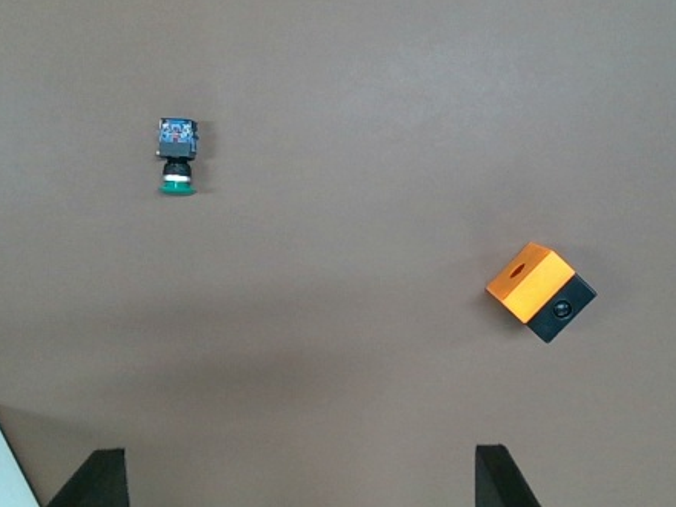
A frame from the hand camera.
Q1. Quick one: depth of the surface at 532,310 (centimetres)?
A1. 59.0 centimetres

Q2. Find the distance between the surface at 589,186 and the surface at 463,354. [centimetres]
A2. 23.3 centimetres

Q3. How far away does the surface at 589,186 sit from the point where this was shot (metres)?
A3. 0.647 metres

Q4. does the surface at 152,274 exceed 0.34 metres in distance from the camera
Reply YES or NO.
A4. YES

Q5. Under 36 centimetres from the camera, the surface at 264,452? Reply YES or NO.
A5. NO

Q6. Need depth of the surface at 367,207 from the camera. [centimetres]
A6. 65.5 centimetres

